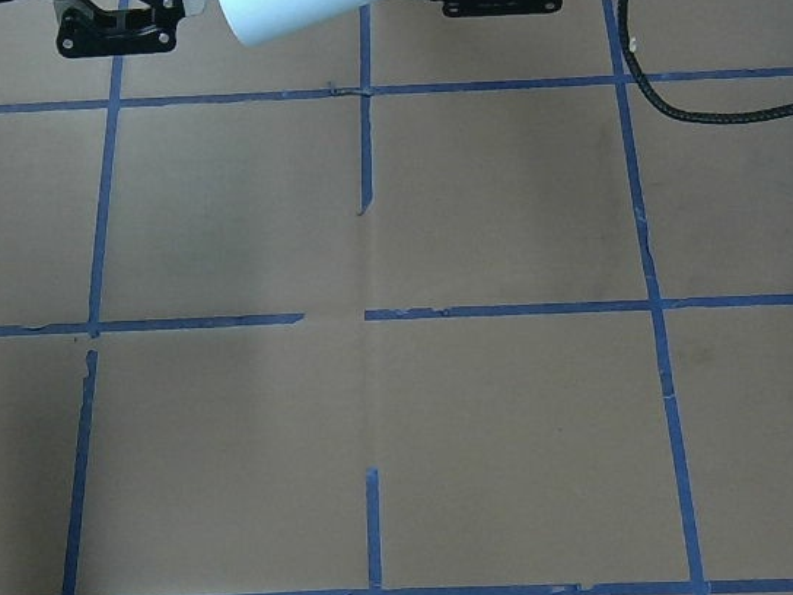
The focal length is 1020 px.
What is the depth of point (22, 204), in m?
0.954
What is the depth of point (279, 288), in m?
0.903
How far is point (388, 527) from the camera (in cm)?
80.5
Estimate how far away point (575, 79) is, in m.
0.980
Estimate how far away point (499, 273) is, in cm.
89.9
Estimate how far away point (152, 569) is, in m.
0.802
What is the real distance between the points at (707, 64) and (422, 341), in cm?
40.3
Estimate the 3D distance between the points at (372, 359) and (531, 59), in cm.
35.0
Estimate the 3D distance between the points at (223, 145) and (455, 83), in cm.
23.1
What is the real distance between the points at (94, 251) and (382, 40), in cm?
34.9
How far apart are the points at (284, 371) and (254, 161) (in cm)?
21.7
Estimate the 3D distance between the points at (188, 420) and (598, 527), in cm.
34.5
